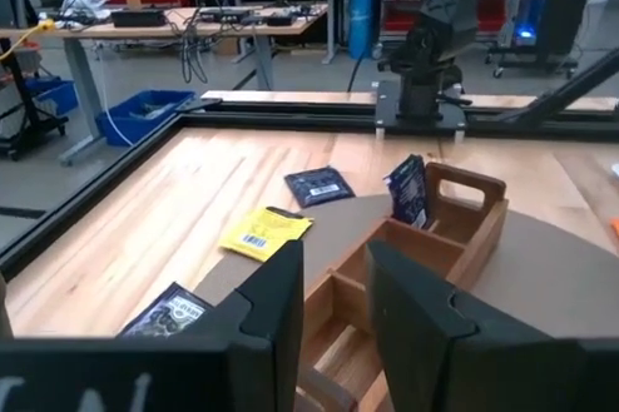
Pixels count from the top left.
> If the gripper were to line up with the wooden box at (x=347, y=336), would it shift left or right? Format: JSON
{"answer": "right"}
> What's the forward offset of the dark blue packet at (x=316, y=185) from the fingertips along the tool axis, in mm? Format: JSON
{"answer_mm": 344}
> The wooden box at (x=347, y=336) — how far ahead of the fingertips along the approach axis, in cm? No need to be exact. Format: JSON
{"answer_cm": 13}
